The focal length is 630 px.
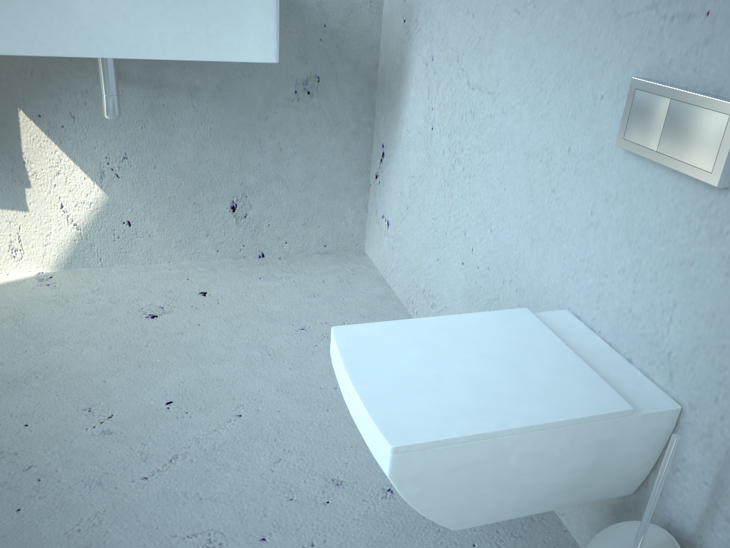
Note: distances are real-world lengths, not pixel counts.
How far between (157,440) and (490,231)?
2.72ft

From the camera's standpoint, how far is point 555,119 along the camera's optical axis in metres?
1.12

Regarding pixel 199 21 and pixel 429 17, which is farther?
pixel 429 17

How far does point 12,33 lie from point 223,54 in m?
0.43

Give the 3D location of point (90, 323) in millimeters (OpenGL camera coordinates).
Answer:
(-736, -133, -1697)

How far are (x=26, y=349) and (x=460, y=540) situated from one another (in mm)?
1140

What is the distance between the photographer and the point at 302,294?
193cm

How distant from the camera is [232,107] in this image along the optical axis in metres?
1.90

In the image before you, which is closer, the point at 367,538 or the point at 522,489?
the point at 522,489

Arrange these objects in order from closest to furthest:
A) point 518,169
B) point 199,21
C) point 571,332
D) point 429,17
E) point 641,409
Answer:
point 641,409 < point 571,332 < point 518,169 < point 199,21 < point 429,17

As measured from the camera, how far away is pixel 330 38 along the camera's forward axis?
190cm

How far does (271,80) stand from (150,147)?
0.41 metres

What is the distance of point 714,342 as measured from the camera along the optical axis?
0.82 metres

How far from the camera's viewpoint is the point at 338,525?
1141mm

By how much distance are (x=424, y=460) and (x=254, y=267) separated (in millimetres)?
1395

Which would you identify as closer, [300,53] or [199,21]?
[199,21]

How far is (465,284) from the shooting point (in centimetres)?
150

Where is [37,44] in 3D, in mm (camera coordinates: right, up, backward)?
(-694, 486, -1340)

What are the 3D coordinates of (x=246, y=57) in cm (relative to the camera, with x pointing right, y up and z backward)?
(-28, 50, -147)

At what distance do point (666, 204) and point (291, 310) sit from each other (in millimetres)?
1164

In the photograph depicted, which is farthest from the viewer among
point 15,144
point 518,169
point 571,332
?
point 15,144

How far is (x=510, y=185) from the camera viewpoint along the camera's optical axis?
128cm

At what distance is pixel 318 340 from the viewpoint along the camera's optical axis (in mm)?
1698
